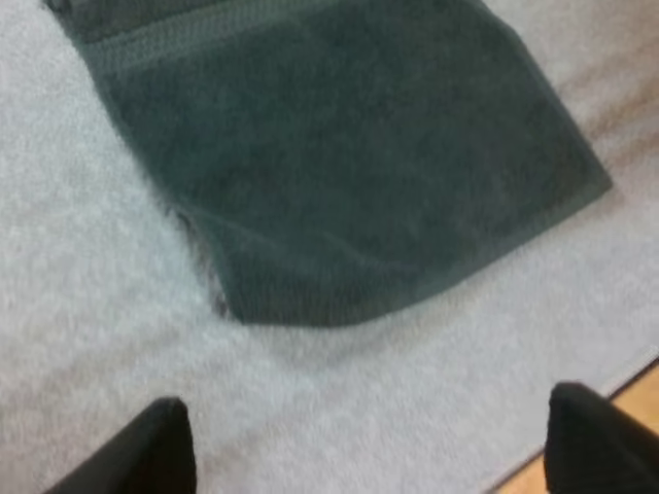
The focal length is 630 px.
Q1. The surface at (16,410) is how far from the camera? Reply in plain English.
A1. The surface at (16,410) has a depth from the camera of 13 inches.

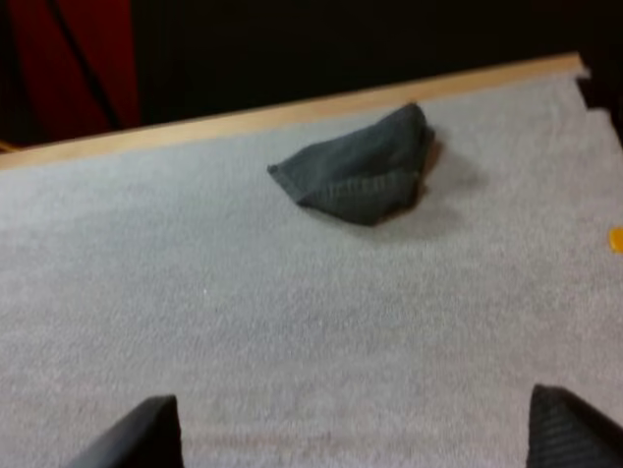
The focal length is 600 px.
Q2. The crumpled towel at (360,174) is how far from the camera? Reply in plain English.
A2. The crumpled towel at (360,174) has a depth from the camera of 24 inches.

